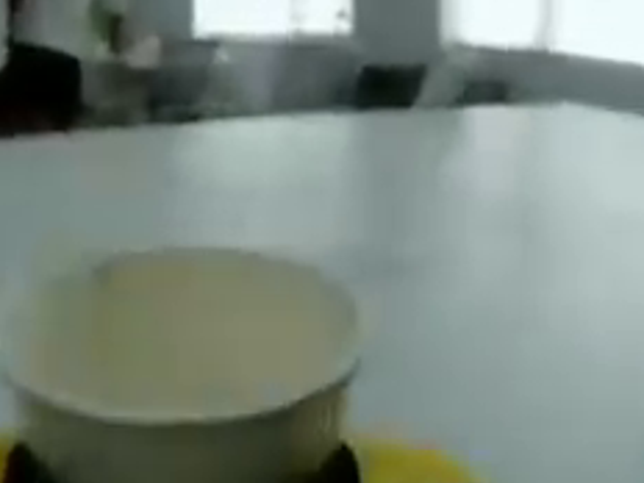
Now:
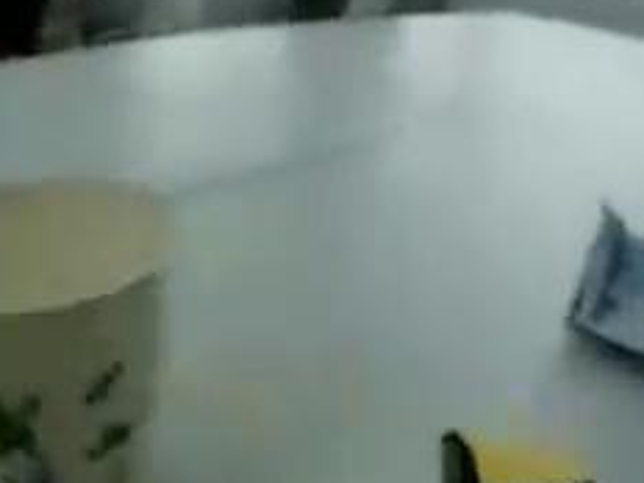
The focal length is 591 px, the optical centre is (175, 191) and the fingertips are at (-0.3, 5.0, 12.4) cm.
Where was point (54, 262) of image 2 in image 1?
[191, 359]
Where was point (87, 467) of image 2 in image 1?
out of view
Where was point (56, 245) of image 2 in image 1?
[191, 337]
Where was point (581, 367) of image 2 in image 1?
out of view
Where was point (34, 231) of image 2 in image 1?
[157, 316]
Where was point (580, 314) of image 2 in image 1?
out of view
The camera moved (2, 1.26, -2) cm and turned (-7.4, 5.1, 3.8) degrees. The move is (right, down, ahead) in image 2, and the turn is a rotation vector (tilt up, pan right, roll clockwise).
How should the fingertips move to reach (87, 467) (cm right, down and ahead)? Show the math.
Match in image 1: out of view, so can't triangulate
Depth by eye: about 12.9 cm
Right of the camera: about -2.1 cm
Down from the camera: about 6.6 cm
From the fingertips = (right, down, depth) - fingertips = (-2.1, 6.6, 12.9) - (-0.3, 5.0, 12.4) = (-1.8, 1.6, 0.5) cm
Is that point where the fingertips would close? maybe
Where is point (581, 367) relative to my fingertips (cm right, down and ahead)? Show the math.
Match in image 1: out of view, so can't triangulate
Depth by eye: about 17.9 cm
Right of the camera: about 15.5 cm
Down from the camera: about 6.8 cm
From the fingertips = (right, down, depth) - fingertips = (15.5, 6.8, 17.9) - (-0.3, 5.0, 12.4) = (15.8, 1.8, 5.5) cm
Is that point where the fingertips would close? no
